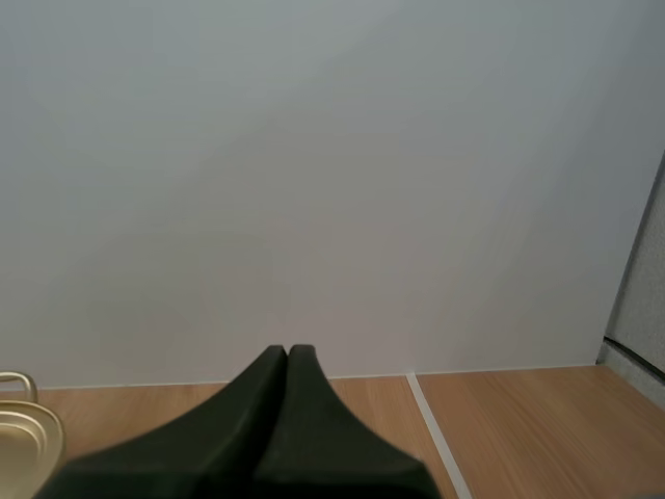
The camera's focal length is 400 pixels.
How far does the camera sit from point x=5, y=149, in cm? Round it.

38 centimeters from the camera.

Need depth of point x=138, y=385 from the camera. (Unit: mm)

It's 484 millimeters away.

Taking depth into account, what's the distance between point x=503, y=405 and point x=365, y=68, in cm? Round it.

That's roughly 39 centimeters.

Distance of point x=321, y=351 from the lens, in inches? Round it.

That's 19 inches.

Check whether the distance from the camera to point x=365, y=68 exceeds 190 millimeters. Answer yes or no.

Yes.

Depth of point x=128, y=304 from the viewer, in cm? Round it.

45 centimeters, roughly.

